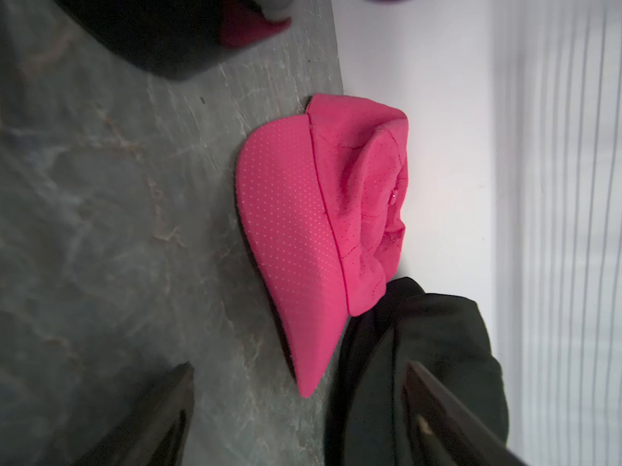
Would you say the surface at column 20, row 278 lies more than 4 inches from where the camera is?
no
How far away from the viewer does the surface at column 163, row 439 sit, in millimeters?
73 millimeters
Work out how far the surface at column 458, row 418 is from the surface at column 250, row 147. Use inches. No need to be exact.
5 inches
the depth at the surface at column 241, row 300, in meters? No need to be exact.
0.13 meters
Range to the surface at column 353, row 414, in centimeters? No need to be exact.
20 centimeters
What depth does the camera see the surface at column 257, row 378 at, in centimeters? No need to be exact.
14 centimeters
